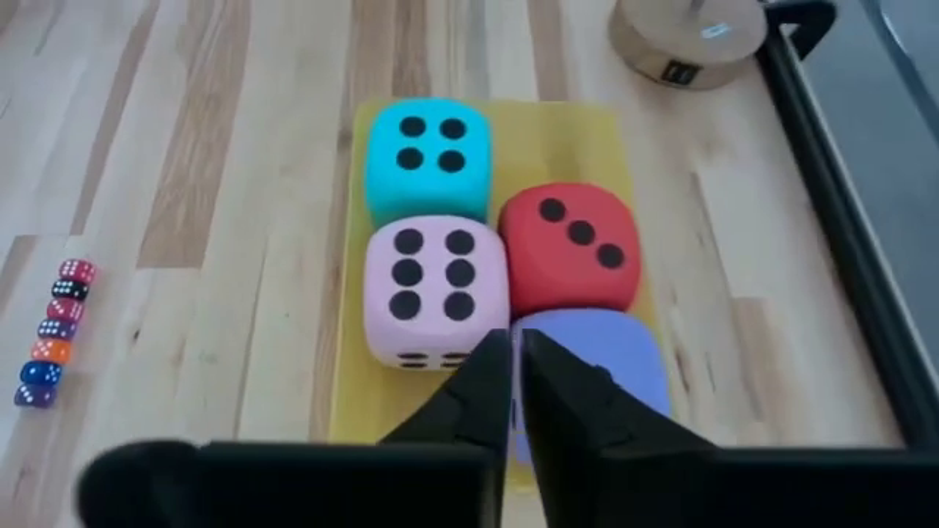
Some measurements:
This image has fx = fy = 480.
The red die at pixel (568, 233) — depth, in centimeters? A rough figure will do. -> ~28 cm
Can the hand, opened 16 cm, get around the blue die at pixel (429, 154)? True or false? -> true
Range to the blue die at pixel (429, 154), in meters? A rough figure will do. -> ~0.30 m
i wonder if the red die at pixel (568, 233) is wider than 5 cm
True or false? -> true
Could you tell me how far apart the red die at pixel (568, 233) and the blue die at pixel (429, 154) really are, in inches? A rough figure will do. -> ~4 in
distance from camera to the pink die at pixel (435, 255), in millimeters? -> ~270 mm
